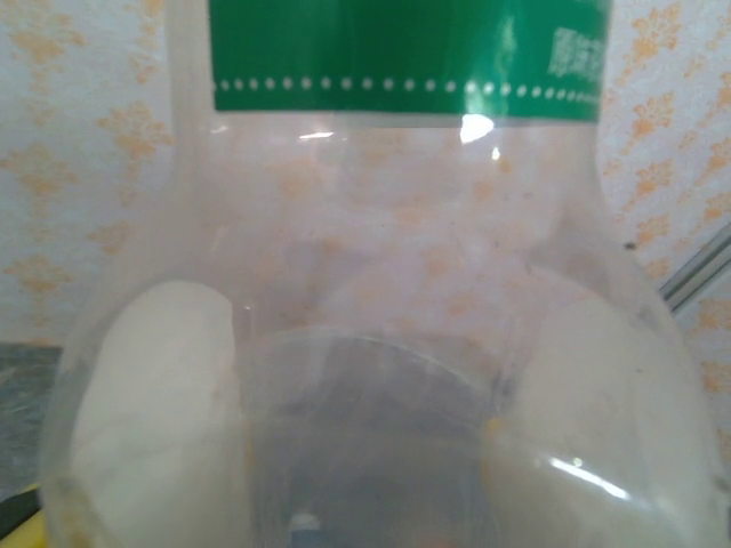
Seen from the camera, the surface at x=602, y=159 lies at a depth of 52 centimetres.
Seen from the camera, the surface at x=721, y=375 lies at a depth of 64 centimetres.
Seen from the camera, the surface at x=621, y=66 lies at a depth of 45 centimetres.
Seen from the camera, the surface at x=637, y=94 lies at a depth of 47 centimetres.
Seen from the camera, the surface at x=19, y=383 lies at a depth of 47 centimetres.
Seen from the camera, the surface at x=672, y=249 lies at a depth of 65 centimetres.
